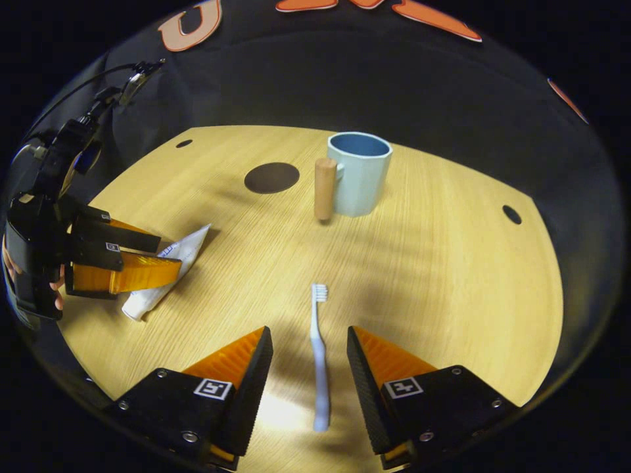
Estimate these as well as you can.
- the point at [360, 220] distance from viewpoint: 29.9 centimetres
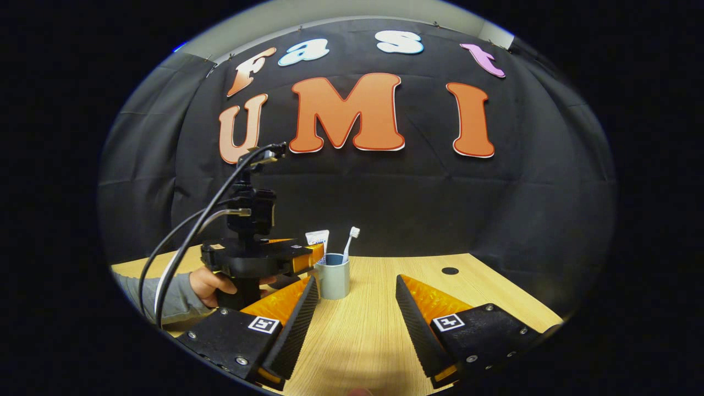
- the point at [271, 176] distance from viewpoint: 52.3 centimetres
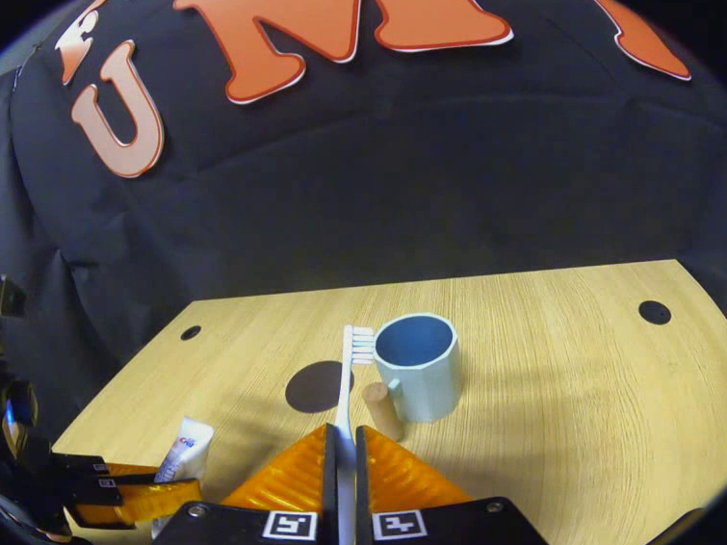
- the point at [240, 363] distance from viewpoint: 42.2 centimetres
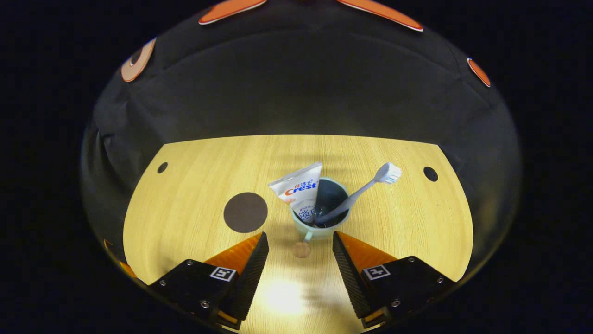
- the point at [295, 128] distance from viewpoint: 34.6 centimetres
